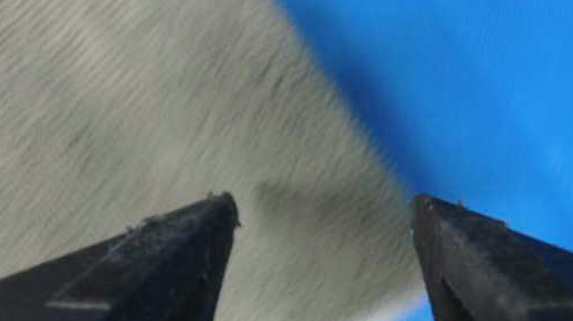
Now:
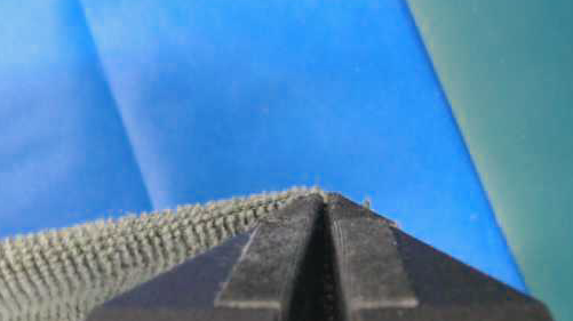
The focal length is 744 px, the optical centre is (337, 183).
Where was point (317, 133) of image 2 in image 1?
out of view
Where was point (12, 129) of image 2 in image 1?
out of view
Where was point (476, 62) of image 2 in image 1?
out of view
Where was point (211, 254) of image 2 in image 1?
on the gripper
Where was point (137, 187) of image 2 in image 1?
out of view
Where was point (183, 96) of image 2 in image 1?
out of view
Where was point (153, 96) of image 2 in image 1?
out of view
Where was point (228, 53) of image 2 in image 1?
out of view
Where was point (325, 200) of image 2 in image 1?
on the gripper
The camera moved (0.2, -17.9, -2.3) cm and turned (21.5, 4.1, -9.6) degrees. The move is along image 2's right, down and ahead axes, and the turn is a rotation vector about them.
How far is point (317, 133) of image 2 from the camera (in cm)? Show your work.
In image 1: out of view, so can't triangulate
Depth ≈ 29.4 cm
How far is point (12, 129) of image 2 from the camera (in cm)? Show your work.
In image 1: out of view, so can't triangulate
Depth ≈ 26.7 cm
